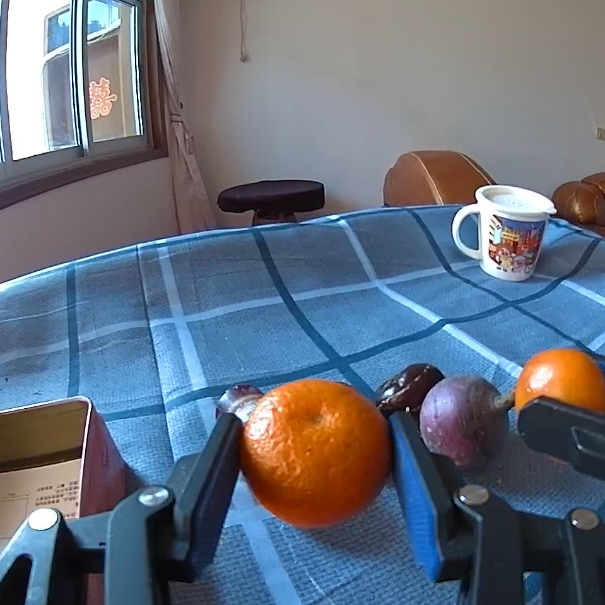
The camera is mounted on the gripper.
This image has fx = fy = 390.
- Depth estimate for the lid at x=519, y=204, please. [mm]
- 400 millimetres
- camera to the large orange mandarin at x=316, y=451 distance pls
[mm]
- 98 millimetres
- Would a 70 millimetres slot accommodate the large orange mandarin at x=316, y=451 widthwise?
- Yes
